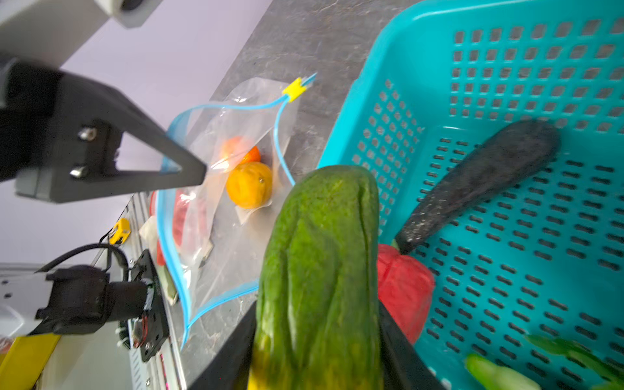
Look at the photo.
Q1. distance camera the green vegetable at x=321, y=257
A1. ~7 cm.

Q2. How far does the spot at pixel x=396, y=261 lie from the point of view of this shot?
A2. ~17 cm.

Q3. The spot at pixel x=320, y=37 vs the spot at pixel x=548, y=340, which is nearer the lens?
A3. The spot at pixel x=548, y=340.

Q4. Depth reading at the spot at pixel x=516, y=172?
A4. ~16 cm.

Q5. i need the depth for the spot at pixel x=70, y=201
A5. ~13 cm.

